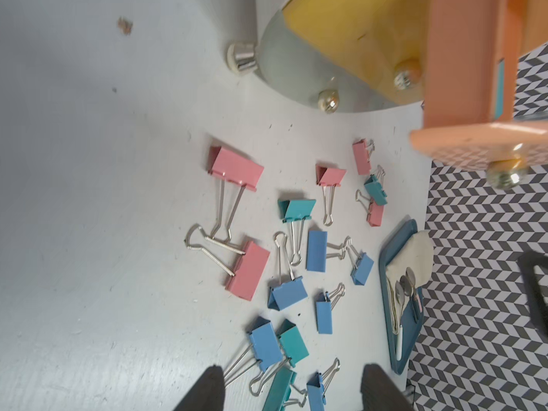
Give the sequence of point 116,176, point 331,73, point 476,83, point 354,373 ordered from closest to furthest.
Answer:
point 476,83
point 116,176
point 331,73
point 354,373

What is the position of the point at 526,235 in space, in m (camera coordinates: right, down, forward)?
(0.653, 0.071, 0.650)

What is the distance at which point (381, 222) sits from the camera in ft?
1.769

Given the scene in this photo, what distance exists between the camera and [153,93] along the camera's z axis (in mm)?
210

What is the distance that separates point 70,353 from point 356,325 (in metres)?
0.422

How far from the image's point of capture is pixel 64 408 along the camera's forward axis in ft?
0.528

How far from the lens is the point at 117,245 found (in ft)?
0.616

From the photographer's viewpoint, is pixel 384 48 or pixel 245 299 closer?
pixel 384 48

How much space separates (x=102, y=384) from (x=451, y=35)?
0.948ft

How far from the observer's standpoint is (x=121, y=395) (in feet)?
0.605

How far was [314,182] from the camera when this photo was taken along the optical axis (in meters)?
0.370

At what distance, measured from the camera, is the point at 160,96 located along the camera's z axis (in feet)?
0.702

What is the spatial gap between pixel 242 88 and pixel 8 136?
0.188m

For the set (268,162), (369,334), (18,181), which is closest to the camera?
(18,181)

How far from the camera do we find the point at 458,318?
69.3 centimetres

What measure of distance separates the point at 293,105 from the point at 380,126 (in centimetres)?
28.3

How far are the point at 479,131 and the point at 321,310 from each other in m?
0.302

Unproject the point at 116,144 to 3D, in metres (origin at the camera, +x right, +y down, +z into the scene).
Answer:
(-0.113, -0.040, 0.190)

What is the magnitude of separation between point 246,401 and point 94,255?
0.160 m

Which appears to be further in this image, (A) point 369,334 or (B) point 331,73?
(A) point 369,334

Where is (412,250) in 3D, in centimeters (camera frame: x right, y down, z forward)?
(34.1, 10.4, 62.4)

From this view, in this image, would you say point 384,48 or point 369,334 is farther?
point 369,334

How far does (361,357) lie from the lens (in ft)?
1.529
